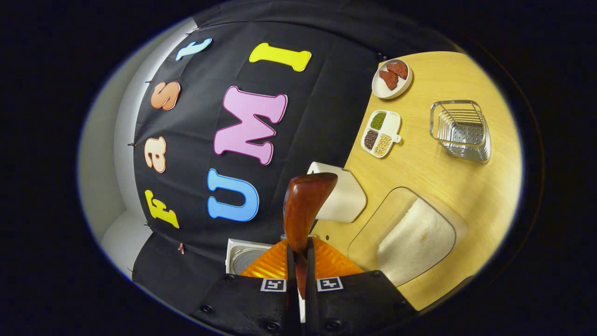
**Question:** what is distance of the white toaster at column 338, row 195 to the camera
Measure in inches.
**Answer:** About 15.7 in.

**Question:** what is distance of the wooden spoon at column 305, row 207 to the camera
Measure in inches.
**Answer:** About 3.7 in.

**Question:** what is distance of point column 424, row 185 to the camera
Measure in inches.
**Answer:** About 9.3 in.

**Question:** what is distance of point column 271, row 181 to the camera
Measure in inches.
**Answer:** About 29.6 in.

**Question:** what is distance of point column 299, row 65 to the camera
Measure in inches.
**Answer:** About 21.2 in.

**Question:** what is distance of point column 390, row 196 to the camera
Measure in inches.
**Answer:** About 13.3 in.

